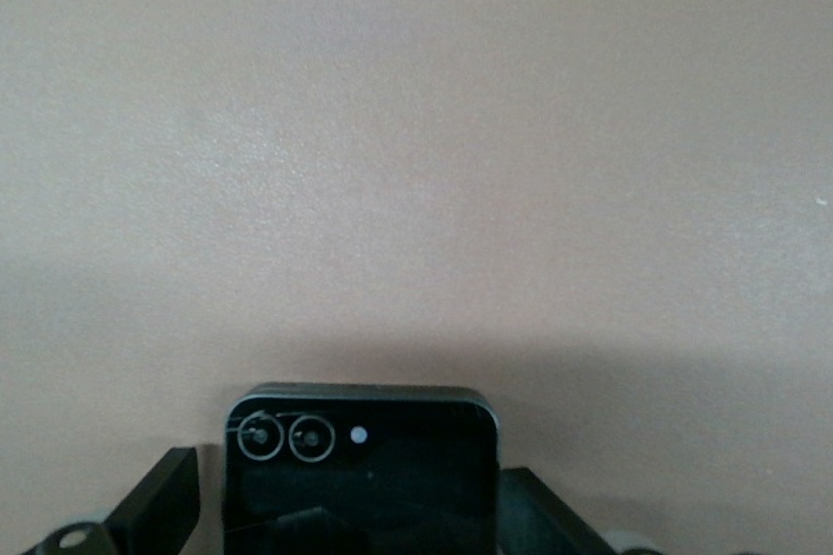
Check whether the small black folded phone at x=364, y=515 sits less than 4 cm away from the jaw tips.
yes
